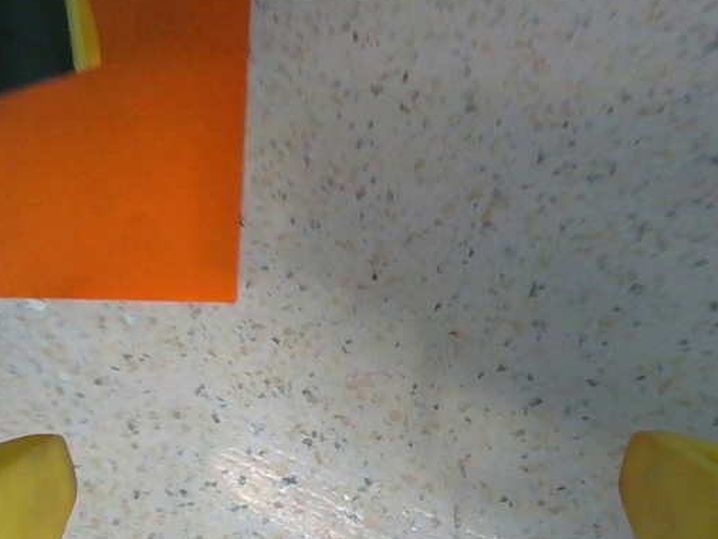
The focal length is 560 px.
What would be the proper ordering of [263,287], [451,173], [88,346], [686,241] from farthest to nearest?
1. [88,346]
2. [263,287]
3. [451,173]
4. [686,241]

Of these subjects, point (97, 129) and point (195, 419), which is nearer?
point (195, 419)

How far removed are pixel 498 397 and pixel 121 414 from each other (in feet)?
0.460

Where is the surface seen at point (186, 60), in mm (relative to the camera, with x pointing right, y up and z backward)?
(-67, 81, -211)

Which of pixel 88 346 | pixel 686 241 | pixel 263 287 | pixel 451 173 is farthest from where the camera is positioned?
pixel 88 346

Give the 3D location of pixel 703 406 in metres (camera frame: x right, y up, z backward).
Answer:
(0.086, -0.034, -0.143)

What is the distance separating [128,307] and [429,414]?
0.122 metres

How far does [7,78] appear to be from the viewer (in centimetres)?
12.8

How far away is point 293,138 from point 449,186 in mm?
58

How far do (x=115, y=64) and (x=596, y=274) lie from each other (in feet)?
0.657

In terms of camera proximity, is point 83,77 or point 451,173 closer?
point 451,173

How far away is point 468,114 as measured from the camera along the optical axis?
0.556ft

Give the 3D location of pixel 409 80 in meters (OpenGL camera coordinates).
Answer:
(0.016, 0.061, -0.177)

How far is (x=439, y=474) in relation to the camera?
0.164 meters

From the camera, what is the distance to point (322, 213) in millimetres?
185

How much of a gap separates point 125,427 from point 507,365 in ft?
0.468

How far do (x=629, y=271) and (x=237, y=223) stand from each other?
4.94 inches

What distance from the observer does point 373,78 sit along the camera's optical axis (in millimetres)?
182

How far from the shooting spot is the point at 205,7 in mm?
209

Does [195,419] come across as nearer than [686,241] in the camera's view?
No

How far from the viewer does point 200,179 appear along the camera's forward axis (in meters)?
0.204

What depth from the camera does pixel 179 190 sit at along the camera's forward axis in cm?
20.7

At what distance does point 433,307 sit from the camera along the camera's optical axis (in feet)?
0.554
